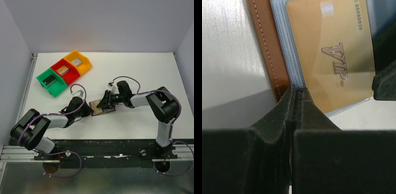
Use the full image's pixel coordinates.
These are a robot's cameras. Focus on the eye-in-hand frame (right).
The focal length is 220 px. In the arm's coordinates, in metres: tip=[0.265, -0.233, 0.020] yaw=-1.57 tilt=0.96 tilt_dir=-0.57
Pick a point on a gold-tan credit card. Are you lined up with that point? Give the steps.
Gold-tan credit card: at (329, 52)
Spot straight below the gripper: (293, 90)
Offset right in the image ≈ 0.017 m
Offset up in the image ≈ 0.028 m
Image right, in the arm's axes = (cos(yaw), sin(yaw)) = (cos(-1.57), sin(-1.57)) = (0.001, -1.000)
Image up, in the arm's axes = (-sin(yaw), cos(yaw)) = (1.000, 0.001)
Move = offset right × image right + offset up × image up = 0.017 × (0.001, -1.000) + 0.028 × (1.000, 0.001) = (0.028, -0.017) m
Target = tip + move = (0.265, -0.233) + (0.028, -0.017) = (0.293, -0.250) m
Length of the move = √(0.028² + (-0.017)²) = 0.033 m
Lined up (within 0.02 m)? 0.033 ≥ 0.02, so no
